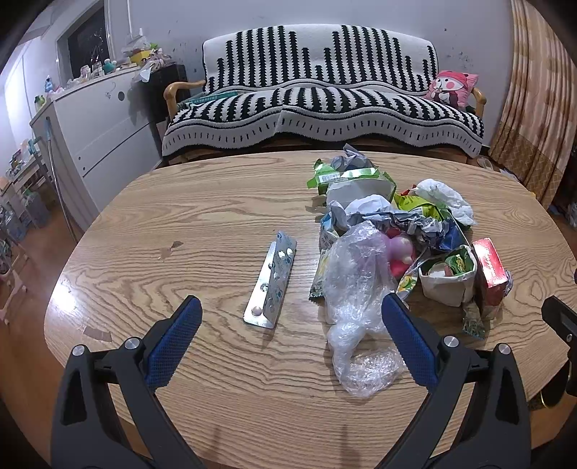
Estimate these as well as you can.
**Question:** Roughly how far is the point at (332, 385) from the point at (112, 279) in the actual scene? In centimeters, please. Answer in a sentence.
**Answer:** The vector from the point at (332, 385) to the point at (112, 279) has a length of 32.7 centimeters.

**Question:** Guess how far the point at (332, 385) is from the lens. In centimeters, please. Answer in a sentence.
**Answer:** The point at (332, 385) has a depth from the camera of 15.9 centimeters.

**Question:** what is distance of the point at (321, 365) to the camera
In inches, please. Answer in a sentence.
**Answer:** From the lens, the point at (321, 365) is about 6.8 inches away.

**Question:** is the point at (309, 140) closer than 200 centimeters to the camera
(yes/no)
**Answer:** yes

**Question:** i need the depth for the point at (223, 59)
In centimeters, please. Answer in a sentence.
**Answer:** The distance from the camera to the point at (223, 59) is 104.2 centimeters.

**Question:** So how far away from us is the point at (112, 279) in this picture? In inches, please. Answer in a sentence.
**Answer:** The depth of the point at (112, 279) is 10.0 inches.

